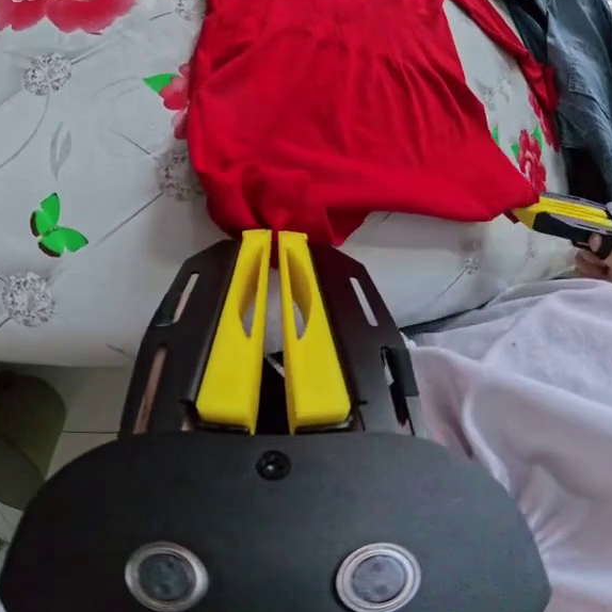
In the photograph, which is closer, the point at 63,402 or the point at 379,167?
the point at 379,167

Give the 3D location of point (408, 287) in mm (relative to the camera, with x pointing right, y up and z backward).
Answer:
(94, 14, -268)

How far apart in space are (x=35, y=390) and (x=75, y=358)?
0.961m

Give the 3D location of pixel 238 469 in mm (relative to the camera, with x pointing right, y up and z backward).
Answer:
(-12, -32, -53)

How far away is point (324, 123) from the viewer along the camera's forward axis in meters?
0.195

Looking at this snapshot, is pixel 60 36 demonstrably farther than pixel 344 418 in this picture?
Yes

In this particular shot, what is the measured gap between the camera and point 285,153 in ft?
0.597

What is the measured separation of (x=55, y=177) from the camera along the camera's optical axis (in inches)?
4.93

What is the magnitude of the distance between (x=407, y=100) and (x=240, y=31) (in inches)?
6.65

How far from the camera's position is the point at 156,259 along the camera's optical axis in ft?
0.533

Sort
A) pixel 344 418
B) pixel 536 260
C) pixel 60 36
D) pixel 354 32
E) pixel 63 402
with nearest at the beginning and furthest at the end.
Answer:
pixel 344 418 < pixel 60 36 < pixel 354 32 < pixel 536 260 < pixel 63 402

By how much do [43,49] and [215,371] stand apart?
0.233 meters

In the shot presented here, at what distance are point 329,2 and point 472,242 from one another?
0.956ft

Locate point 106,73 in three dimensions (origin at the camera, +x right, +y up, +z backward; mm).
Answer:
(-129, 142, -123)

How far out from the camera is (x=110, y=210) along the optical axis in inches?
5.69

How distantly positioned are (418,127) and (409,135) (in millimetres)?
15

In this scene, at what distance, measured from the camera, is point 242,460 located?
5.4 cm

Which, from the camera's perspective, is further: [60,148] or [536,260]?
[536,260]

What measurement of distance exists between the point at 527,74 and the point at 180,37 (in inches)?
24.48

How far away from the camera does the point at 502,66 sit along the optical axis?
330 millimetres

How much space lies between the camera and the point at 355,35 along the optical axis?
0.194 meters

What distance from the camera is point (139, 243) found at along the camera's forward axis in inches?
6.14

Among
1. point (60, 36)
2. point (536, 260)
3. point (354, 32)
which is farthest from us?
point (536, 260)
